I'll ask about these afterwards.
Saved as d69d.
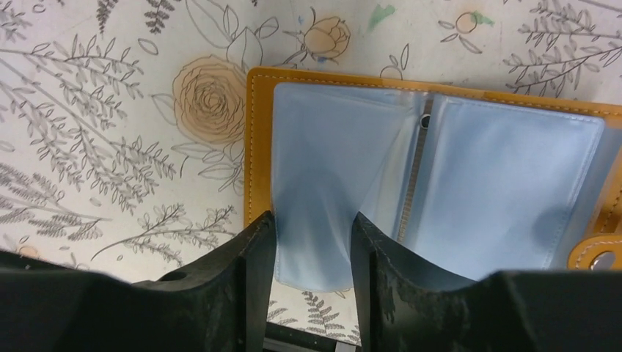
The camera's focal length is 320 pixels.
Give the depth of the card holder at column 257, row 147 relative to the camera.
14.7 cm

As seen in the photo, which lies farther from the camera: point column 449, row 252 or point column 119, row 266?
point column 119, row 266

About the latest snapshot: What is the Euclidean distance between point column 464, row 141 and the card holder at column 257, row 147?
9.0 cm

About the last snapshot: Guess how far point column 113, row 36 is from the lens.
13.4 cm

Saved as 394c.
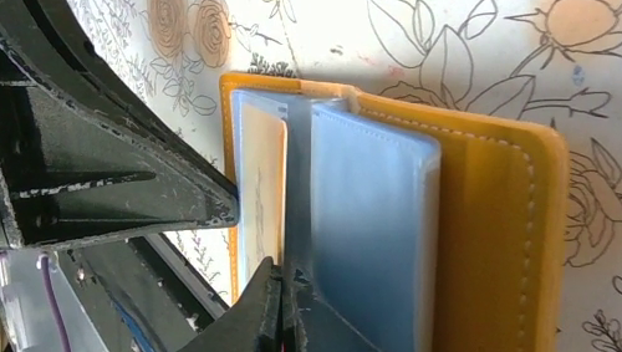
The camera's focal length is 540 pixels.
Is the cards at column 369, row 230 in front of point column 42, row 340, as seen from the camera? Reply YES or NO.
YES

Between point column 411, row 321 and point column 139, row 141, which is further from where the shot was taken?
point column 139, row 141

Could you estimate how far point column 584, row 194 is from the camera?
11.1 cm

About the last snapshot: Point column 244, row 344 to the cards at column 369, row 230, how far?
4.5 cm

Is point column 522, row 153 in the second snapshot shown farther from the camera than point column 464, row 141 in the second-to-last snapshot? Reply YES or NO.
NO

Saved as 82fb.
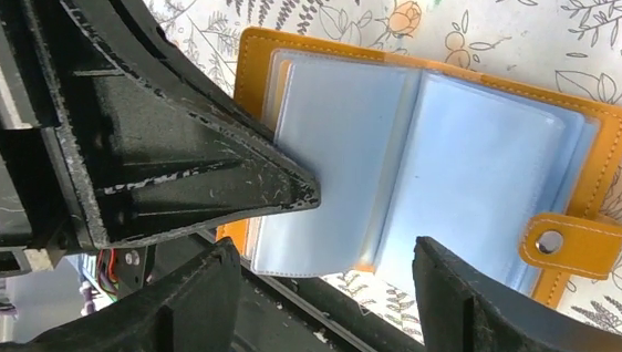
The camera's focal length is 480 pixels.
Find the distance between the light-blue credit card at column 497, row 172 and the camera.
17.2 cm

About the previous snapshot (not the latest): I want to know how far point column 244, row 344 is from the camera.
8.3 cm

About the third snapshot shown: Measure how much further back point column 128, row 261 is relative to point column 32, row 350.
37.1 cm

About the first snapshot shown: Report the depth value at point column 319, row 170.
13.6 cm

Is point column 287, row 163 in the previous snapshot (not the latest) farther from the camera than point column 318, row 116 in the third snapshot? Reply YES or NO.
NO

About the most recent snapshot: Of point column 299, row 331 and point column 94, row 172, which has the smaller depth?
point column 94, row 172

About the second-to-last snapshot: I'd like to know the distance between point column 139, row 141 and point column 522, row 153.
12.7 cm

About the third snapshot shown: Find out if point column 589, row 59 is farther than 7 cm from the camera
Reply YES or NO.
YES

